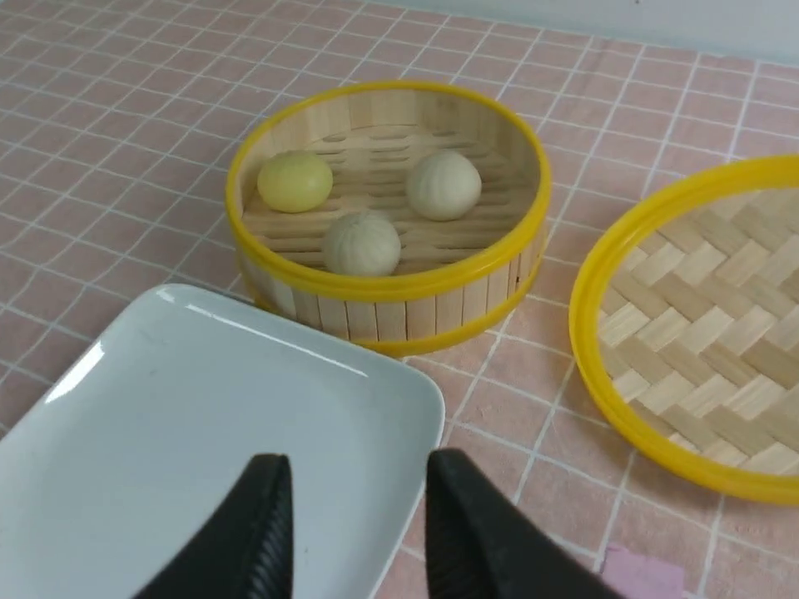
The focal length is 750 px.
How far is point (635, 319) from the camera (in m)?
0.479
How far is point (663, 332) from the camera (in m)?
0.470
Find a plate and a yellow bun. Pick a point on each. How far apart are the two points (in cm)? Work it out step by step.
Plate: pixel (207, 383), depth ≈ 49.1 cm
Yellow bun: pixel (296, 173), depth ≈ 53.9 cm
Gap in the image plane ≈ 15.6 cm
Depth gap = 53.9 − 49.1 = 4.8 cm
Distance = √(gap in the image plane² + depth gap²) = √(15.6² + 4.8²) = 16.3 cm
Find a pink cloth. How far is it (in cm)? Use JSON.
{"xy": [632, 568], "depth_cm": 35.2}
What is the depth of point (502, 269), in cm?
47.2
